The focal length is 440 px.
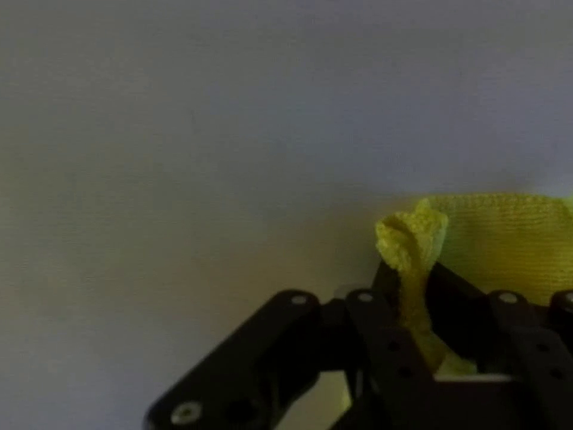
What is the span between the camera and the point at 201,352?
0.188 metres

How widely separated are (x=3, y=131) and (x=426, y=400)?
0.168 m

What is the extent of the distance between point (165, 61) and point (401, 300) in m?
0.113

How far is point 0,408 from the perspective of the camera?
0.208m

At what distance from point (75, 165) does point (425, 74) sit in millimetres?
129

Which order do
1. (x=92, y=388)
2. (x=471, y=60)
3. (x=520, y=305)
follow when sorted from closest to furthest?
(x=520, y=305) < (x=471, y=60) < (x=92, y=388)

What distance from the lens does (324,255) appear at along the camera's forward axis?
169 mm

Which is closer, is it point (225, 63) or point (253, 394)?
point (253, 394)

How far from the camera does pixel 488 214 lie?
0.479 ft

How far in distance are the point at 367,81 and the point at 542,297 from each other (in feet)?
0.323

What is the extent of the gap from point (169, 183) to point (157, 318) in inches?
2.28

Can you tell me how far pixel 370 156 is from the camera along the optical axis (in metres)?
0.155

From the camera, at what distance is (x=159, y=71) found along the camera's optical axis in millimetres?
155

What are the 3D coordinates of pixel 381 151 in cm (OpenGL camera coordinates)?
(3.4, 2.3, -15.3)

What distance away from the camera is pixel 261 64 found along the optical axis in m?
0.150

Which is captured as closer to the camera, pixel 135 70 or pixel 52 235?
pixel 135 70

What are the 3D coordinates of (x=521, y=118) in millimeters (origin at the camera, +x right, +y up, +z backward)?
(81, 33, -144)

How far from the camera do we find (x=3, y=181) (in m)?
0.173

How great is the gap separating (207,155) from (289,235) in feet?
0.138

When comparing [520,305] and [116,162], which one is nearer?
[520,305]

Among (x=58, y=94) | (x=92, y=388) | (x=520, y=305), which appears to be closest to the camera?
(x=520, y=305)

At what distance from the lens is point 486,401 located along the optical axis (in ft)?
0.283

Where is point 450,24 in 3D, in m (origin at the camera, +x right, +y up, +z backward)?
(0.053, 0.062, -0.139)
